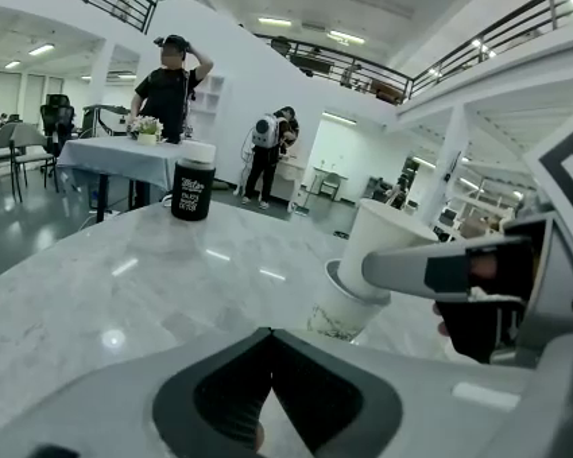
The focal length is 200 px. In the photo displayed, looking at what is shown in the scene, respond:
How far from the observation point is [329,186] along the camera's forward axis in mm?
5402

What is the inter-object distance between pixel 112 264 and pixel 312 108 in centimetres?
373.5

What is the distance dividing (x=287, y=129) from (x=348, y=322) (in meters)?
3.058

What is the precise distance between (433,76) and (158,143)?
5.063 metres

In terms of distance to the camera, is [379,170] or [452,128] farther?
[379,170]

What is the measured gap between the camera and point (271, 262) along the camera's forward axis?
352mm

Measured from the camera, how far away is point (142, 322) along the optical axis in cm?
16.4

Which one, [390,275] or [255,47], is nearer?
[390,275]

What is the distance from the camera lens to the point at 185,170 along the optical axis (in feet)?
1.157

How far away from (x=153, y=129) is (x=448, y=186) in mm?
3287

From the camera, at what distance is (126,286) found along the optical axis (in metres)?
0.194

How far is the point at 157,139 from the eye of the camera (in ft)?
3.852

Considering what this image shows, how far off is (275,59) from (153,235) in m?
3.889

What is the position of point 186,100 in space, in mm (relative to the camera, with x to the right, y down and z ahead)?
(-825, -1091, 1430)

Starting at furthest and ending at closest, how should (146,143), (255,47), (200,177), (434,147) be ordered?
(434,147), (255,47), (146,143), (200,177)

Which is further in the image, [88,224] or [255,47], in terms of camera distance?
[255,47]

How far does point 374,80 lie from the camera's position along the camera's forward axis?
412.6 centimetres

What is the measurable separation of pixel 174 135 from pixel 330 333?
1817mm

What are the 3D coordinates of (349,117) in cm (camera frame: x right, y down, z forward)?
(165.4, -285.3, 478.3)

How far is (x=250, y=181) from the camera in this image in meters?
3.004

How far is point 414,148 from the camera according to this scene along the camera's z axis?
494.6 cm

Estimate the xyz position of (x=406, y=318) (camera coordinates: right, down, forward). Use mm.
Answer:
(204, 151, 305)

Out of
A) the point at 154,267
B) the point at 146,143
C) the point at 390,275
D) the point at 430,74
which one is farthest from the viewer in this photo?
the point at 430,74
